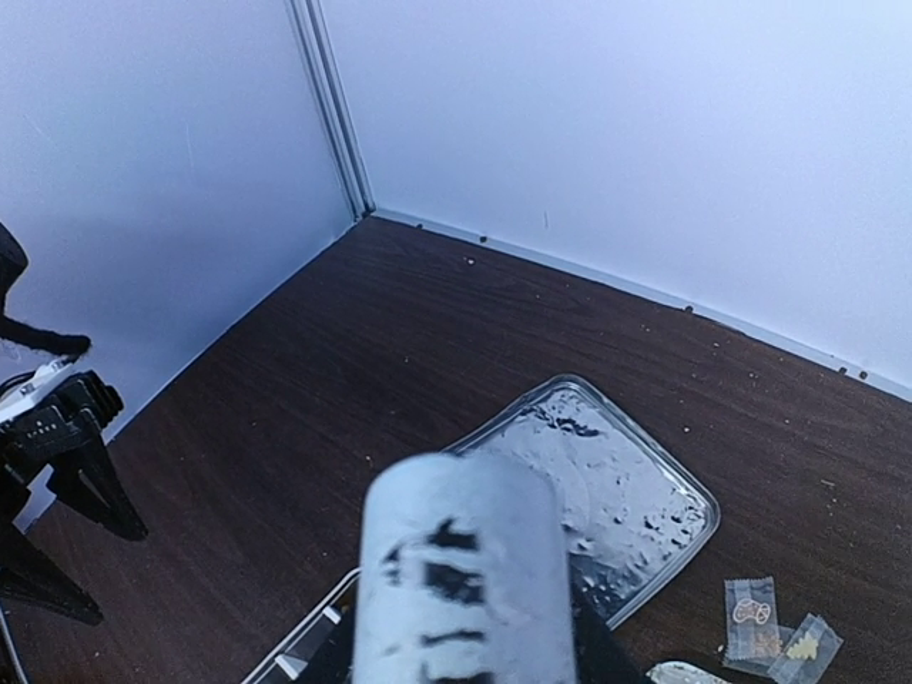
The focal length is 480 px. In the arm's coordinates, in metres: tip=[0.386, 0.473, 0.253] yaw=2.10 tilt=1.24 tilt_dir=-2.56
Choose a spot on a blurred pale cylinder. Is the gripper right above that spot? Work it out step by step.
Blurred pale cylinder: at (458, 569)
Going straight down, the gripper lands at: (470, 597)
Gap right in the picture ≈ 0.003 m
Gap up in the picture ≈ -0.005 m (measured parallel to the ground, though from here the point appears above the landing spot)
Picture right, in the arm's axes = (cos(yaw), sin(yaw)) = (cos(2.10), sin(2.10)) = (-0.505, 0.863)
Picture up, in the arm's axes = (-sin(yaw), cos(yaw)) = (-0.863, -0.505)
Move = gap right * picture right + gap up * picture up = 0.003 * (-0.505, 0.863) + (-0.005) * (-0.863, -0.505) = (0.003, 0.005) m
Goal = tip + move = (0.386, 0.473) + (0.003, 0.005) = (0.389, 0.478) m
Length of the move = sqrt(0.003^2 + 0.005^2) = 0.006 m
Lined up (within 0.02 m)? 0.006 < 0.02, so yes
